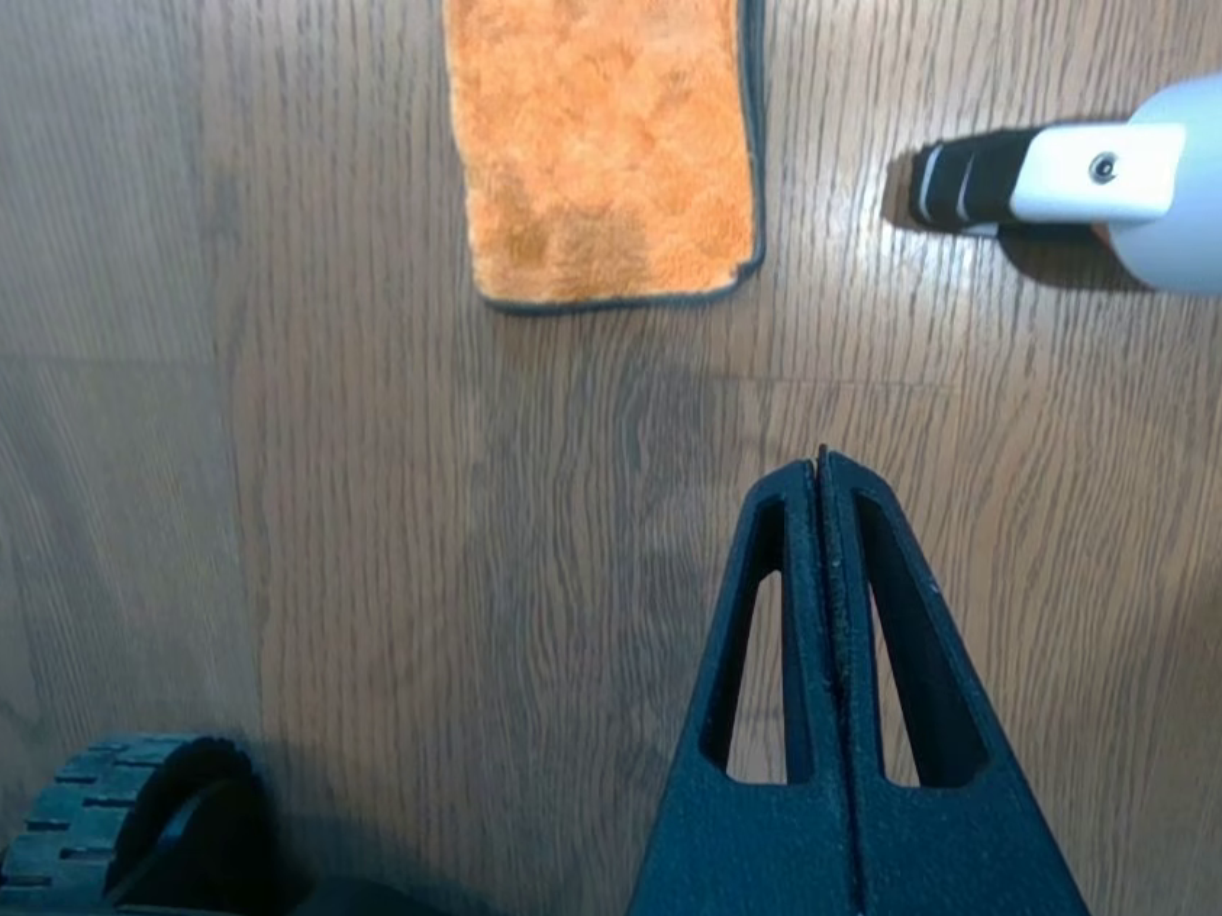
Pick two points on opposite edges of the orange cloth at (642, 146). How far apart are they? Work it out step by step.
Physical span: about 13.4 cm
Opposite edges: (462, 155), (748, 141)
Span in pixels = sqrt((748 - 462)^2 + (155 - 141)^2) = 286 px
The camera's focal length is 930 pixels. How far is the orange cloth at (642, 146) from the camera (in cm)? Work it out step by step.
Depth = focal length * physical span / span in pixels = 930 * 13.4 / 286 = 43.6 cm
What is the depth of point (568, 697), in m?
0.517
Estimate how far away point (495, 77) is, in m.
0.426
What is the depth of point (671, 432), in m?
0.473
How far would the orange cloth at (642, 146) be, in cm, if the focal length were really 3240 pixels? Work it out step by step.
Depth = focal length * physical span / span in pixels = 3240 * 13.4 / 286 = 151.8 cm
